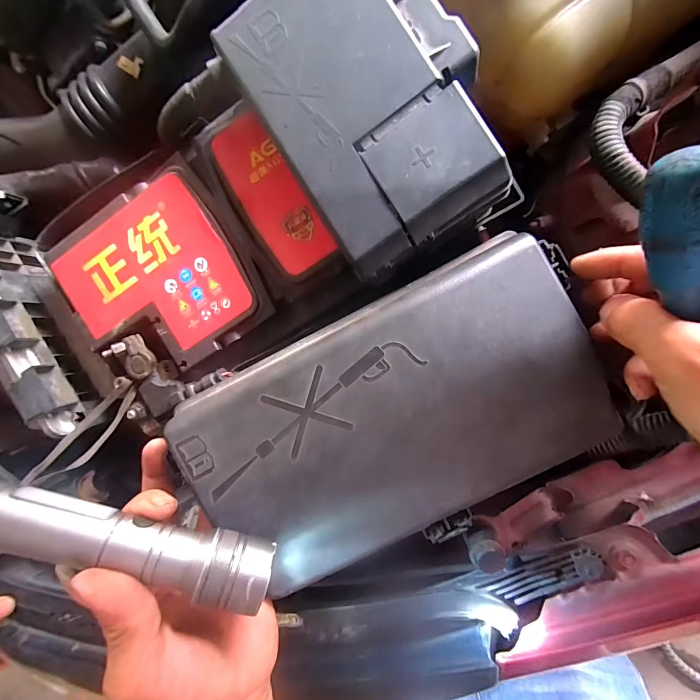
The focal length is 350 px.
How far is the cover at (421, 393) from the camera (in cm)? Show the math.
Endpoints: (210, 520), (583, 324)
Real span: about 25.8 cm
Apparent span = sqrt((583 - 210)^2 + (520 - 324)^2) = 421 px
Depth = focal length * real span / apparent span = 350 * 25.8 / 421 = 21.4 cm
